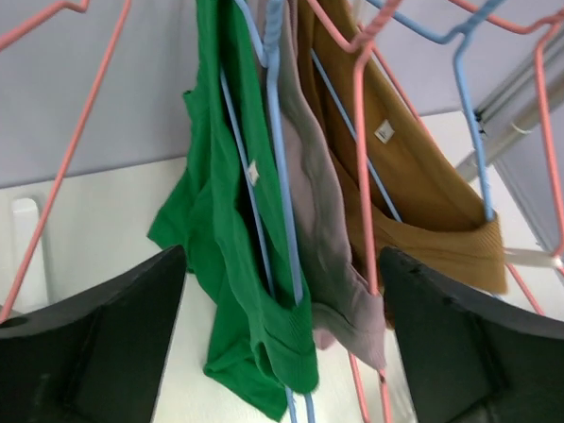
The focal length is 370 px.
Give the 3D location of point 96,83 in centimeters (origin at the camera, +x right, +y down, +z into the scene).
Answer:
(-20.2, -14.0, 40.3)

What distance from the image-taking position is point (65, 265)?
1.666 ft

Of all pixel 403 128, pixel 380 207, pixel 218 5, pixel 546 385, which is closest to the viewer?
pixel 546 385

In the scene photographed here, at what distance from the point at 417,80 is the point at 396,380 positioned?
0.481 meters

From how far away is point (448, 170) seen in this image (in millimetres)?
235

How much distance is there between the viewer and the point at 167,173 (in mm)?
590

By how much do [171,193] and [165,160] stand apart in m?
0.097

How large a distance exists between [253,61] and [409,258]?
0.160 meters

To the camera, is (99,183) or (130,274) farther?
(99,183)

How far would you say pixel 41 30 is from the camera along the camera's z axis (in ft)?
1.132

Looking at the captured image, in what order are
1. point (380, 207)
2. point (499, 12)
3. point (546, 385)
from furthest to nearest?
point (499, 12), point (380, 207), point (546, 385)

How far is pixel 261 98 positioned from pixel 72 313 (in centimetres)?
17.4

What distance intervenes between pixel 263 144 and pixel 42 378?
17.7 cm

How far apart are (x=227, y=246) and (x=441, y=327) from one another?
30.6 cm

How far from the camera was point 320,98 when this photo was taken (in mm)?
323

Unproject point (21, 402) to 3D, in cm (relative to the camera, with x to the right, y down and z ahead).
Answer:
(-4.3, 3.2, 6.2)

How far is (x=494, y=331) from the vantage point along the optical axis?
0.070 meters

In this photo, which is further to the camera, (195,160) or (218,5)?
(195,160)

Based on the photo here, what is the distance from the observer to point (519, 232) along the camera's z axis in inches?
26.02

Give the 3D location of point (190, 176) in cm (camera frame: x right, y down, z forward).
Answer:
(-12.4, -4.8, 50.3)

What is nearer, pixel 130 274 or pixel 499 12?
pixel 130 274

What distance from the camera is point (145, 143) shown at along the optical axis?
21.51 inches

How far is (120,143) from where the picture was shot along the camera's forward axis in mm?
531
